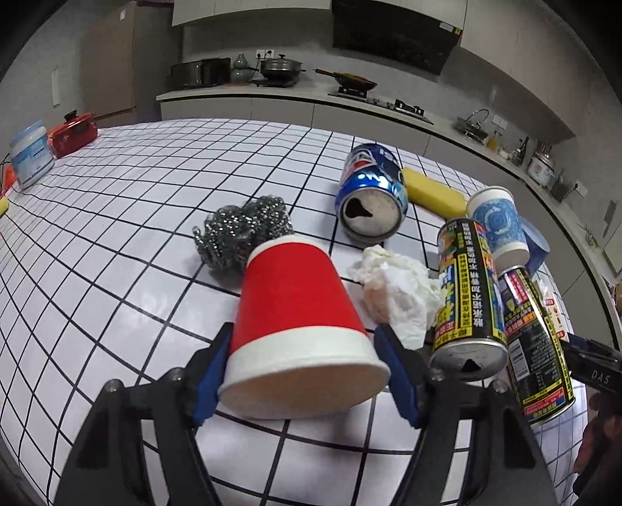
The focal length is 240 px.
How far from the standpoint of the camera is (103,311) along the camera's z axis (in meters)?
0.13

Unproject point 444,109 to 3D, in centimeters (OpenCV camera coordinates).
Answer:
(117.2, -130.5, 141.0)

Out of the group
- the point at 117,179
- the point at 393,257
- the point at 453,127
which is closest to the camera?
the point at 393,257

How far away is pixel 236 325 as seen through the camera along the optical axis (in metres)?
0.10

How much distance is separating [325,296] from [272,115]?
5.370 feet

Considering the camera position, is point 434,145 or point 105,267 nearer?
point 105,267

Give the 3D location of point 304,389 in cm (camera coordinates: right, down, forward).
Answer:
(0.0, 4.4, 7.7)

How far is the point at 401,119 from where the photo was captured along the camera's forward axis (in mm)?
1192

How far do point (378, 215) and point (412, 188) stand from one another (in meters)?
0.13

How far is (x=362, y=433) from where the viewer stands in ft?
0.35

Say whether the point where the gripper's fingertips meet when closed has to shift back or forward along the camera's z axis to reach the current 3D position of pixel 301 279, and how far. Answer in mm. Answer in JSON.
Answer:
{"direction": "back", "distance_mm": 29}

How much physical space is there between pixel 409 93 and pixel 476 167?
0.82 meters

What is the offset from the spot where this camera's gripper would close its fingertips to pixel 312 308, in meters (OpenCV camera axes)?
(0.003, -0.019, -0.044)

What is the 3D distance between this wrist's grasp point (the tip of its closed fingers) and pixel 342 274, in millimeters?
66

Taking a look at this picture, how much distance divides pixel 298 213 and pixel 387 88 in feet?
6.43

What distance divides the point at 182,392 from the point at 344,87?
183.9 cm

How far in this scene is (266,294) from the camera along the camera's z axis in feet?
0.32

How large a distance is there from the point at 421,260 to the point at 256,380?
190 mm

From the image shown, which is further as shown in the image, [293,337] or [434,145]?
[434,145]

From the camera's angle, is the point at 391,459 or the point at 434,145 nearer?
the point at 391,459

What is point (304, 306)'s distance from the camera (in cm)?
8.8

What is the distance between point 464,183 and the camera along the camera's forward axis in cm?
37.4

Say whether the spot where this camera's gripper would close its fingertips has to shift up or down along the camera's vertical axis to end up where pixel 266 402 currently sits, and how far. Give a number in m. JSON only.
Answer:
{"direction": "down", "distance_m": 0.019}

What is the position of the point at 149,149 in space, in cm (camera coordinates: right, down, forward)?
(-27.8, -21.0, 32.5)

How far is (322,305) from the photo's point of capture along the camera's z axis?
0.294 feet

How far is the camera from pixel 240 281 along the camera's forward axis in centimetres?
16.7

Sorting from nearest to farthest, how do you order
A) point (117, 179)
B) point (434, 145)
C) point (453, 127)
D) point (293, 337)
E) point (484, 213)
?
point (293, 337)
point (484, 213)
point (117, 179)
point (434, 145)
point (453, 127)
